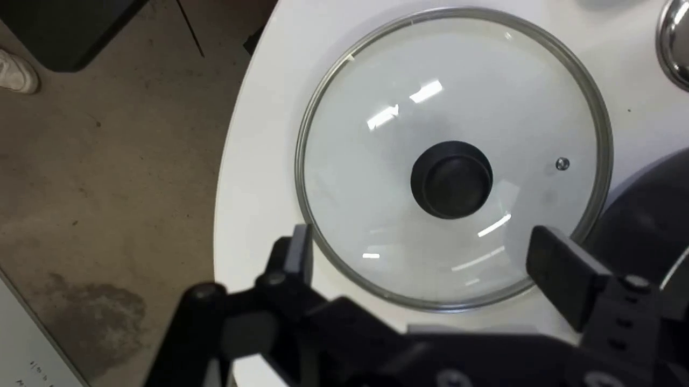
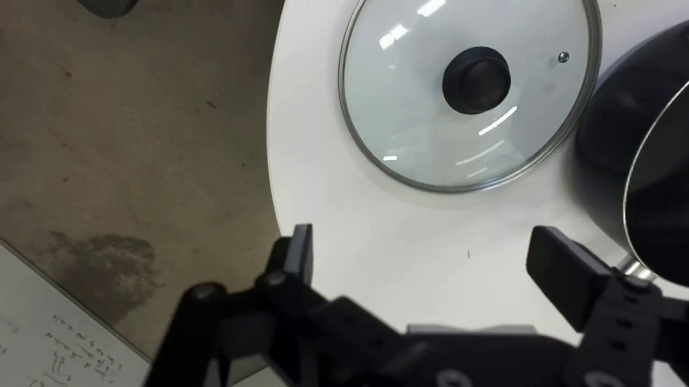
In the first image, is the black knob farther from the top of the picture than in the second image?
yes
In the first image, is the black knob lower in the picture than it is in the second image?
yes
